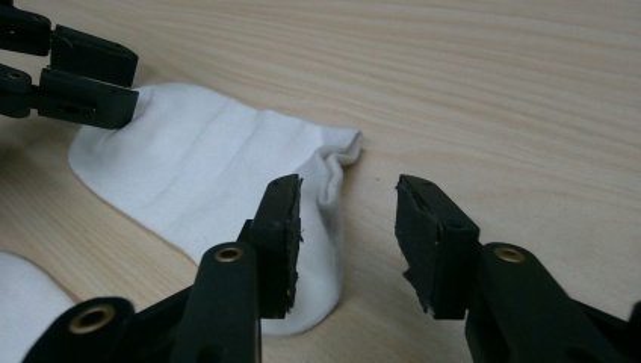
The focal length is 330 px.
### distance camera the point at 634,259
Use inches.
4.4in

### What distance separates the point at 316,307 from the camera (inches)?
4.8in

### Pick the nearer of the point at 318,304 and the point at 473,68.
the point at 318,304

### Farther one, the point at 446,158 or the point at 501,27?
the point at 501,27

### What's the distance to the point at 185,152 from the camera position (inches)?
6.9in

